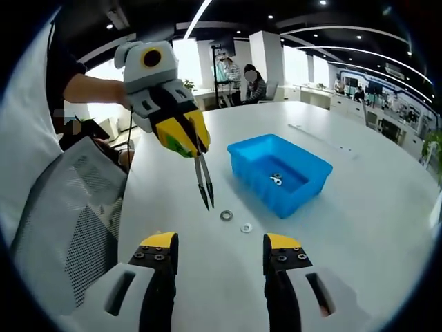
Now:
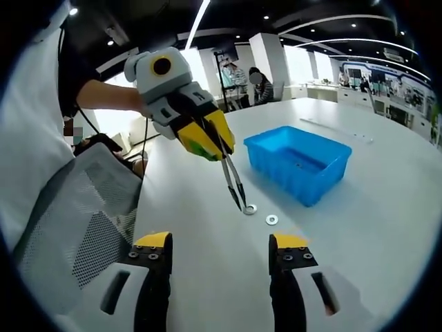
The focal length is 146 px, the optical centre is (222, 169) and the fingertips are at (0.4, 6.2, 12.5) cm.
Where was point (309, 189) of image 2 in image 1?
[284, 202]
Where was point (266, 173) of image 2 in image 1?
[247, 181]
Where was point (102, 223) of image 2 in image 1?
[89, 219]
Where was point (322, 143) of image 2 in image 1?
[304, 157]
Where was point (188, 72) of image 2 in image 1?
[175, 69]
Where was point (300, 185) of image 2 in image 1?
[276, 197]
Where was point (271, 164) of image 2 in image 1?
[252, 173]
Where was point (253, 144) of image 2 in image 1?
[236, 151]
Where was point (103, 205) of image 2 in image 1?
[90, 201]
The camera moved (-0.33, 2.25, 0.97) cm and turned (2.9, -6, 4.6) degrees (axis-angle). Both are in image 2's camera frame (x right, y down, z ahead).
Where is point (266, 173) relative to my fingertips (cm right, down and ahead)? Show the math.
Same point in image 1: (247, 181)
Lens distortion: small
With the camera's turn undone = (247, 181) rotated by (-2.9, 6, -4.6) degrees = (264, 186)
Parallax in y = 186 - 173 = 13 px
Pixels from centre = 186 - 169 = 17 px
Depth = (focal length * move down - pixels from centre * move ahead) / parallax = (146 * 2.25 - 17 * 0.97) / 13 = (328.5 - 16.49) / 13 = 312.01 / 13 = 24.0 cm
Right of the camera: about 7.6 cm
Down from the camera: about 0.7 cm
From the fingertips = (right, down, depth) - fingertips = (7.6, 0.7, 24.0) - (0.4, 6.2, 12.5) = (7.2, -5.5, 11.5) cm
Would the fingertips close on that exact spot? no
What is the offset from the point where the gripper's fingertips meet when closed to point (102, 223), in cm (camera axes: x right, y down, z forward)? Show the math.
Same point in image 1: (89, 219)
Lens distortion: too large to triangulate
Depth by eye: about 17.8 cm
Right of the camera: about -21.0 cm
Down from the camera: about 9.5 cm
From the fingertips = (right, down, depth) - fingertips = (-21.0, 9.5, 17.8) - (0.4, 6.2, 12.5) = (-21.4, 3.3, 5.3) cm
Would the fingertips close on that exact spot? no
